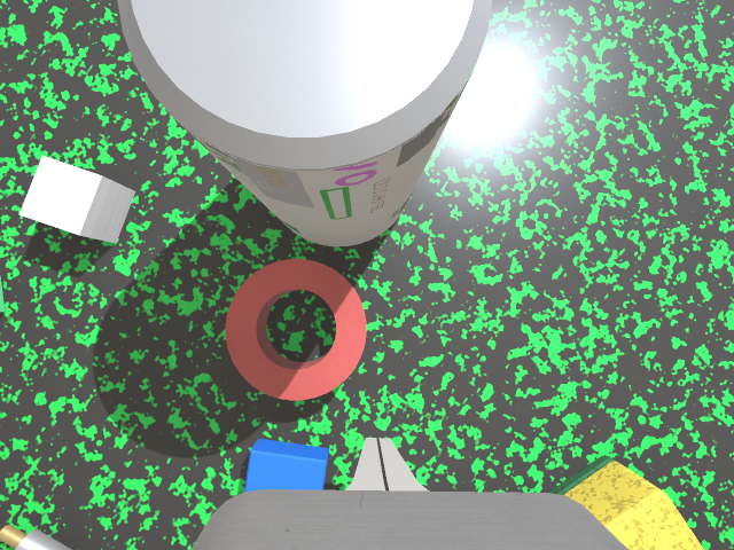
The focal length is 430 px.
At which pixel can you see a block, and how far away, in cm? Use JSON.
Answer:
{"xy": [286, 466], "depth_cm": 17.1}

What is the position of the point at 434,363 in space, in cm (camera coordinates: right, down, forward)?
(3.0, 3.9, 18.9)

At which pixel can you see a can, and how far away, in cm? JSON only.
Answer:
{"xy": [312, 96], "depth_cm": 7.0}

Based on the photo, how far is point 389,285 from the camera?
0.191m

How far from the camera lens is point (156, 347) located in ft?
0.617

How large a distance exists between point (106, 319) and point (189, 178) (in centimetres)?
7.2

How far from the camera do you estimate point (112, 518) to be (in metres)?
0.184

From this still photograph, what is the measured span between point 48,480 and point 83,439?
2.2 centimetres

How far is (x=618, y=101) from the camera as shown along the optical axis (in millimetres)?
197

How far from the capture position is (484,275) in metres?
0.192

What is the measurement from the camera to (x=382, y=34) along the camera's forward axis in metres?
0.071

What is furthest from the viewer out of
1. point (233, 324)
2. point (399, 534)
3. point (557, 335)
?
point (557, 335)

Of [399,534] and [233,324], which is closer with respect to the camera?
[399,534]

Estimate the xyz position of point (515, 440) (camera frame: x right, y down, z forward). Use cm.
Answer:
(6.5, 7.3, 18.8)

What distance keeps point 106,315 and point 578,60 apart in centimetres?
24.3

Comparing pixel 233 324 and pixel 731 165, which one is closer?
pixel 233 324

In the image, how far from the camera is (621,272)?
19.3 cm

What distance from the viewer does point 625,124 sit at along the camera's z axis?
196 millimetres
